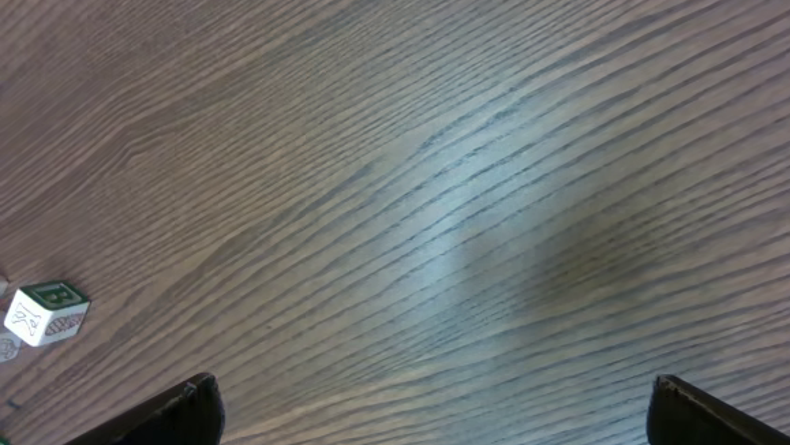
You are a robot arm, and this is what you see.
the block located at x=49, y=306 lateral offset from jaws (meters; use signs: + is left): 0.258
camera-to-block located at x=49, y=306 distance (meters): 0.294
